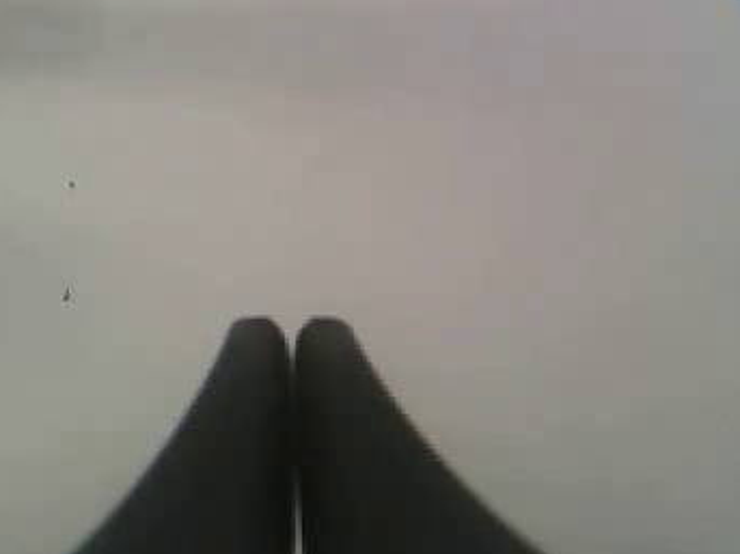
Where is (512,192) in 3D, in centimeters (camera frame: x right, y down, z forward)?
(5.3, -3.2, 40.7)

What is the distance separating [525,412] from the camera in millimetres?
326

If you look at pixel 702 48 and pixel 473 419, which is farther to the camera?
pixel 702 48

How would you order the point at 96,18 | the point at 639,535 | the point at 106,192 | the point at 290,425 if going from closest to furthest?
the point at 290,425, the point at 639,535, the point at 106,192, the point at 96,18

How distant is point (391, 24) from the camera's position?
0.49 m

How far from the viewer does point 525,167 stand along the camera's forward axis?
421 mm

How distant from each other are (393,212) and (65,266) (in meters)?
0.12

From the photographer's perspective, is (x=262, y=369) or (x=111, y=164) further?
(x=111, y=164)

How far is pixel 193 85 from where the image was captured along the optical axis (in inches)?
17.06

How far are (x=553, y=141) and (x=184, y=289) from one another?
0.17 metres

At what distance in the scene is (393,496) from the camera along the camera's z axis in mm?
84

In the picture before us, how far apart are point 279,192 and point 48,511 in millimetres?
151

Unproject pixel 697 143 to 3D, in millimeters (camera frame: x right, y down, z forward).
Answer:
(134, -56, 451)

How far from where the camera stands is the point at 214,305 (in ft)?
1.11

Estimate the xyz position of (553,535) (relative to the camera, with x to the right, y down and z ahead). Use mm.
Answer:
(47, 66, 295)

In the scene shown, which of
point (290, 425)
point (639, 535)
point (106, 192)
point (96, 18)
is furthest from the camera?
point (96, 18)

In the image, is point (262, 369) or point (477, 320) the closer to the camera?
point (262, 369)

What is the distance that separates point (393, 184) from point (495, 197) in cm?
3.8

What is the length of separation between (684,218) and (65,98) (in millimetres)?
242

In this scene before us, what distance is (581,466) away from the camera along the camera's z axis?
31.4 cm

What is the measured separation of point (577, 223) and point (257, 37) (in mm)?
169

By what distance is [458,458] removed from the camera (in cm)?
30.9

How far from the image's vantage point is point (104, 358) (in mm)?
316
